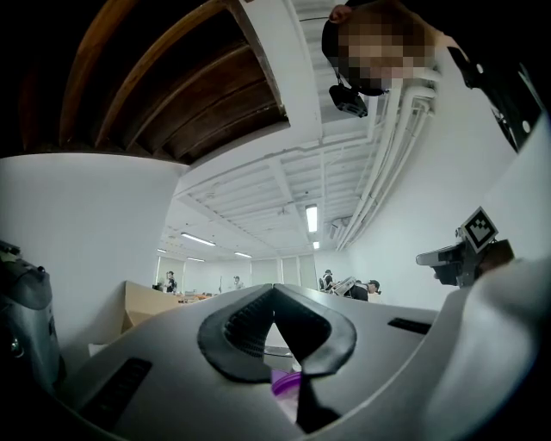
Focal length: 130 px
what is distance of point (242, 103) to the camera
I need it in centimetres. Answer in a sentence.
Along the camera's viewing axis, point (242, 103) is 76.1 centimetres out.
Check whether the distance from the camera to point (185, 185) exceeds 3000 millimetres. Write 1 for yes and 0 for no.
0
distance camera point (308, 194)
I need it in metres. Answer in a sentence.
The z-distance from the camera to point (308, 194) is 2.237 metres.
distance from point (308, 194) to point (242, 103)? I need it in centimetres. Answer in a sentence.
Going straight from point (308, 194) to point (242, 103) covers 176.1 centimetres.
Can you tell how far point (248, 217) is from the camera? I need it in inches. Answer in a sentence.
From where the picture was taken, point (248, 217) is about 114.5 inches away.
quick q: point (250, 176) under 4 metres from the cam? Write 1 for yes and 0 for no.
1
